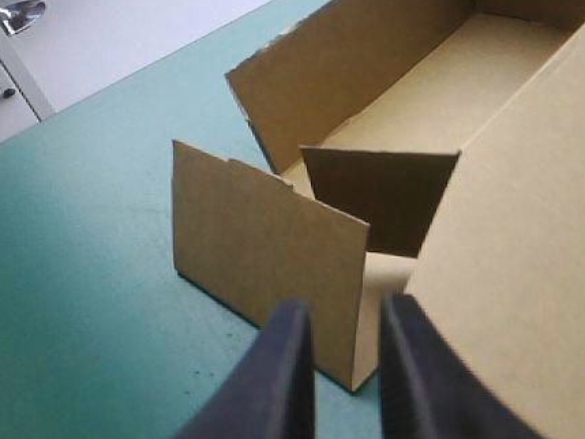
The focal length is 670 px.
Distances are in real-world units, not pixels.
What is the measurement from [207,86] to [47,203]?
0.630ft

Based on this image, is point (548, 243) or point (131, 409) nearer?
point (548, 243)

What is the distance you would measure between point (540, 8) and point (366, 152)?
11.94 inches

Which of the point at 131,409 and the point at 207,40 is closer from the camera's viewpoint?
the point at 131,409

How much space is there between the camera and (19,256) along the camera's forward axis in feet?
1.828

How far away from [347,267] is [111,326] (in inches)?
7.56

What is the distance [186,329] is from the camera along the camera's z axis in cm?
44.2

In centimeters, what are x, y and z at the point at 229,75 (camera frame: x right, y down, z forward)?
(-4.6, -10.5, 48.9)

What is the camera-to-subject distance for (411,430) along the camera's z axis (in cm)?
8.3

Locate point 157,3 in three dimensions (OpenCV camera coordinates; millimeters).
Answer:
(-682, -1097, 3406)

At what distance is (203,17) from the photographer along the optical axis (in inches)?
123.28

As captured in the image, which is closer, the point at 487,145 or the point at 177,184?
the point at 487,145

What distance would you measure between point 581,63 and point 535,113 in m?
0.034

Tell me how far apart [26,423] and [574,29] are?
1.658ft

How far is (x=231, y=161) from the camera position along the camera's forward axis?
1.333 ft

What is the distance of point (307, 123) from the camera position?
540mm

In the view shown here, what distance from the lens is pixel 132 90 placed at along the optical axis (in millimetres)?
724

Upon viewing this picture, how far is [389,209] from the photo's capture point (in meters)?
0.390

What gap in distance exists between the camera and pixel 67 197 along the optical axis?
603 mm

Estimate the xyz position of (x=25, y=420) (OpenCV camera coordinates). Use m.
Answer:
(-0.158, 0.119, 0.427)

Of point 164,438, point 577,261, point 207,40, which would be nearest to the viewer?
point 577,261

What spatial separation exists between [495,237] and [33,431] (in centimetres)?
29.3

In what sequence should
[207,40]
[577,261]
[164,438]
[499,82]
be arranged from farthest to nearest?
1. [207,40]
2. [499,82]
3. [164,438]
4. [577,261]
